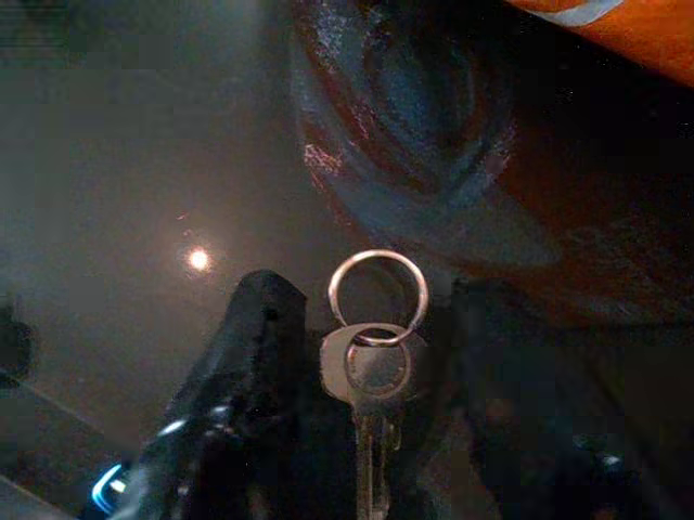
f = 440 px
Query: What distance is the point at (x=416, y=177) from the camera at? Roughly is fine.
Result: 13 centimetres
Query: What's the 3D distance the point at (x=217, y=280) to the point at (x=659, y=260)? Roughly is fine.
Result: 12 centimetres
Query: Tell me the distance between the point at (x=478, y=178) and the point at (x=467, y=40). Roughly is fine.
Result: 4 centimetres
